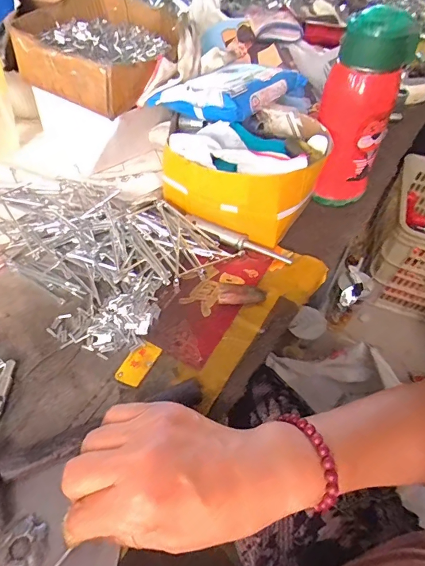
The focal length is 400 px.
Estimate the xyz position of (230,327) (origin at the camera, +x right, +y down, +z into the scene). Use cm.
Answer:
(1.7, 4.4, 40.2)

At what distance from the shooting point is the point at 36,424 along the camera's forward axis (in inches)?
12.88

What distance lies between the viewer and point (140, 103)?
0.469 meters

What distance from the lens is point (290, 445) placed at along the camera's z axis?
0.271m

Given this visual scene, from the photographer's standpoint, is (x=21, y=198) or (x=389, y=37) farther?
(x=21, y=198)

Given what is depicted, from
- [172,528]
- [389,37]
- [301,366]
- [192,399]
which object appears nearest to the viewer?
[172,528]

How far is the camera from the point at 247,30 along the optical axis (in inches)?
23.46

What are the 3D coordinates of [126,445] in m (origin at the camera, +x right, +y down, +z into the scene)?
(-0.053, 0.099, 0.244)

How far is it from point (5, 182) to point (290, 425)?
459 millimetres

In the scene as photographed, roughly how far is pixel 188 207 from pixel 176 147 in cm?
7.8

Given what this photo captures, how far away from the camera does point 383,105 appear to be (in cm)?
44.0

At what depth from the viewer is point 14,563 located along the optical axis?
0.850 ft

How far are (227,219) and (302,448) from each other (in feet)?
0.881

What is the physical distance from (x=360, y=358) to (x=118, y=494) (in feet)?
2.493

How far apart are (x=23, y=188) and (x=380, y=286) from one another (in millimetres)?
947

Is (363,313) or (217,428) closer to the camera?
(217,428)

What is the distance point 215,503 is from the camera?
0.758 ft

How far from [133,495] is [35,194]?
39.8 centimetres

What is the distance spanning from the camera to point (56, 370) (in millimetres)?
362

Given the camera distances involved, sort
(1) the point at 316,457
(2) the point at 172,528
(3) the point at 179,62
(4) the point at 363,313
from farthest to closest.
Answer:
(4) the point at 363,313 > (3) the point at 179,62 > (1) the point at 316,457 > (2) the point at 172,528

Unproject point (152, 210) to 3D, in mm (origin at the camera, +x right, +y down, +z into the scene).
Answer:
(-73, -88, 494)

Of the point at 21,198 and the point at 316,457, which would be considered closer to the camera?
the point at 316,457

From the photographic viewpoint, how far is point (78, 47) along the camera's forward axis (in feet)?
1.735
